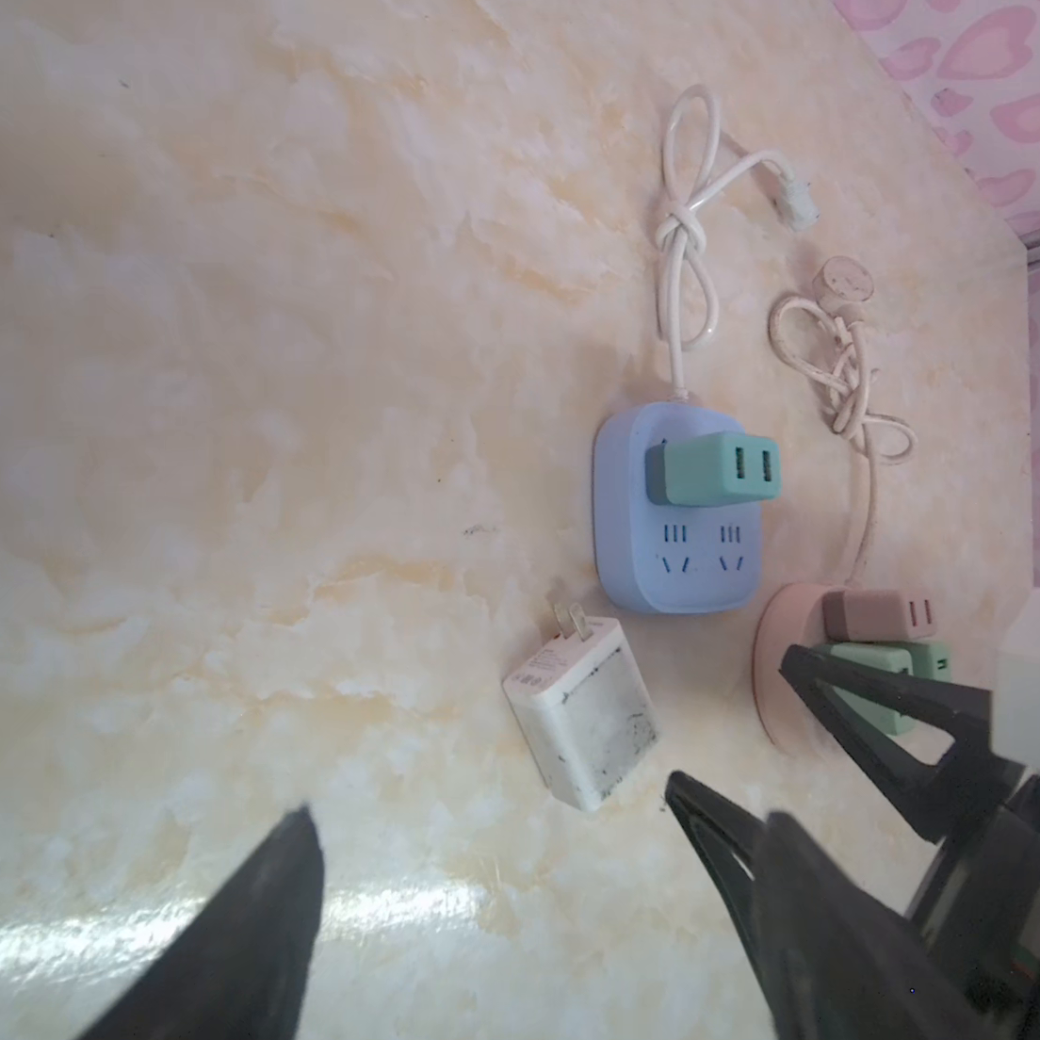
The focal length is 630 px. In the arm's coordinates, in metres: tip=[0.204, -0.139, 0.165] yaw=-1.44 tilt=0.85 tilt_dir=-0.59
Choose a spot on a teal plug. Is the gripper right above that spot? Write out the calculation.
Teal plug: pixel (704, 471)
Where the gripper would land: (261, 695)
Offset right in the image ≈ 0.157 m
Offset up in the image ≈ 0.078 m
Image right, in the arm's axes = (cos(yaw), sin(yaw)) = (cos(-1.44), sin(-1.44)) = (0.130, -0.991)
Image up, in the arm's axes = (-sin(yaw), cos(yaw)) = (0.991, 0.130)
Move = offset right × image right + offset up × image up = 0.157 × (0.130, -0.991) + 0.078 × (0.991, 0.130) = (0.098, -0.145) m
New position = tip + move = (0.204, -0.139) + (0.098, -0.145) = (0.302, -0.284) m
Length of the move = √(0.098² + (-0.145)²) = 0.175 m
Lined up (within 0.02 m)? 0.175 ≥ 0.02, so no
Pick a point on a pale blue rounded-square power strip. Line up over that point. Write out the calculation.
Pale blue rounded-square power strip: pixel (679, 561)
Where the gripper would land: (261, 695)
Offset right in the image ≈ 0.181 m
Offset up in the image ≈ 0.044 m
Image right, in the arm's axes = (cos(yaw), sin(yaw)) = (cos(-1.44), sin(-1.44)) = (0.130, -0.991)
Image up, in the arm's axes = (-sin(yaw), cos(yaw)) = (0.991, 0.130)
Move = offset right × image right + offset up × image up = 0.181 × (0.130, -0.991) + 0.044 × (0.991, 0.130) = (0.067, -0.174) m
New position = tip + move = (0.204, -0.139) + (0.067, -0.174) = (0.271, -0.313) m
Length of the move = √(0.067² + (-0.174)²) = 0.186 m
Already lined up (within 0.02 m)? 0.186 ≥ 0.02, so no
